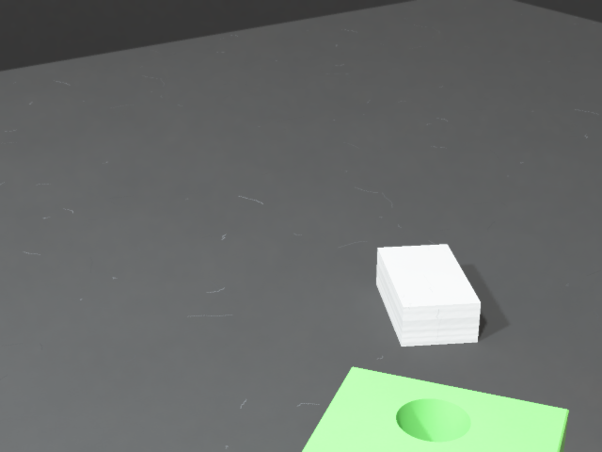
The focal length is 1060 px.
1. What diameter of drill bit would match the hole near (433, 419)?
0.8 inches
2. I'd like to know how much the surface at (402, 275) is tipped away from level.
0°
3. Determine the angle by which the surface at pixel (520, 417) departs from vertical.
90°
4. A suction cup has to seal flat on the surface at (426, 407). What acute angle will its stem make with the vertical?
90°
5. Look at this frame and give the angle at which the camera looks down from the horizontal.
25°
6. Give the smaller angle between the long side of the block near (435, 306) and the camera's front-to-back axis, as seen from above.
7°
